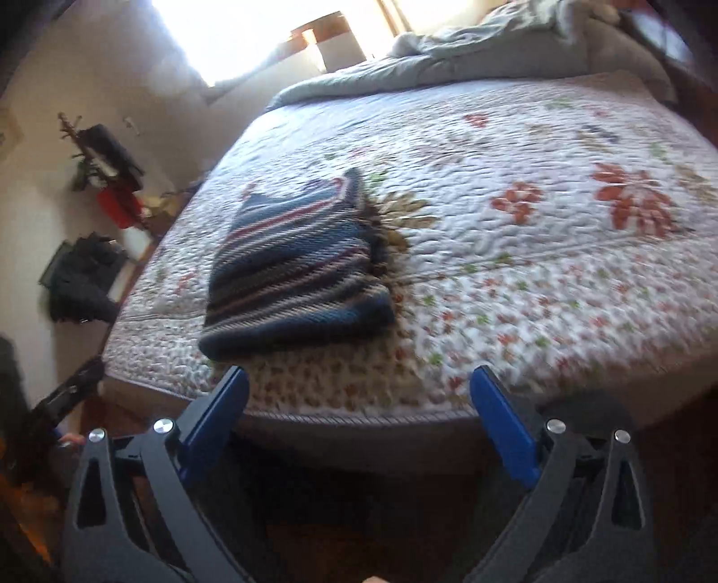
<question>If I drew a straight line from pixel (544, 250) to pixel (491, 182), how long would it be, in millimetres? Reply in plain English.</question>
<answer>A straight line from pixel (544, 250) to pixel (491, 182) would be 142 millimetres long.</answer>
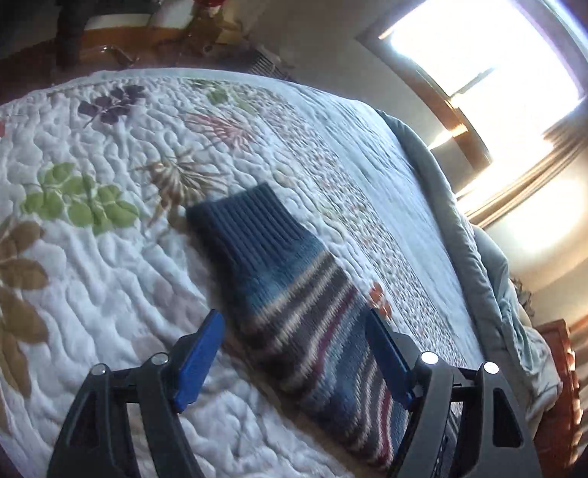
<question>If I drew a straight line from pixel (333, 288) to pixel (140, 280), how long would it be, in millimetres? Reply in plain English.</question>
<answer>A straight line from pixel (333, 288) to pixel (140, 280) would be 140 millimetres long.</answer>
